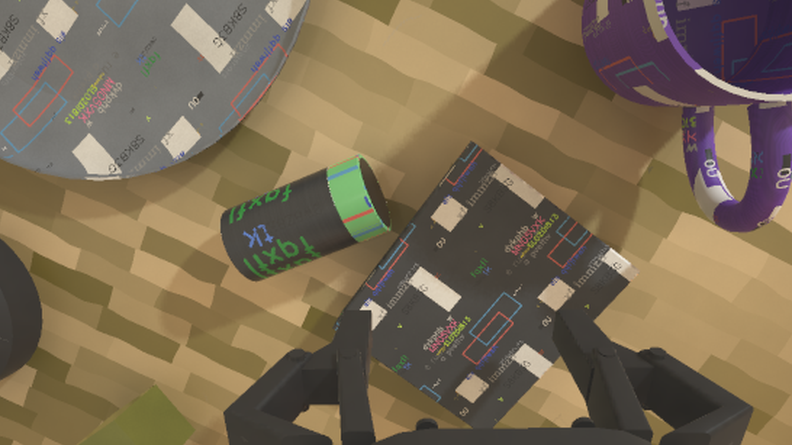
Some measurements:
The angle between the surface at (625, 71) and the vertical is 2 degrees.
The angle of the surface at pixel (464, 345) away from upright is 90 degrees.
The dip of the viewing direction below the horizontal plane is 78 degrees.
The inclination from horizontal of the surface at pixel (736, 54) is 0 degrees.
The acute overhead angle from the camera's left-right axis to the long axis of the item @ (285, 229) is 22 degrees.
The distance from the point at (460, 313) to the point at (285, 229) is 77 mm.
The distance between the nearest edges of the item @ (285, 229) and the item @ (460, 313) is 5 mm.
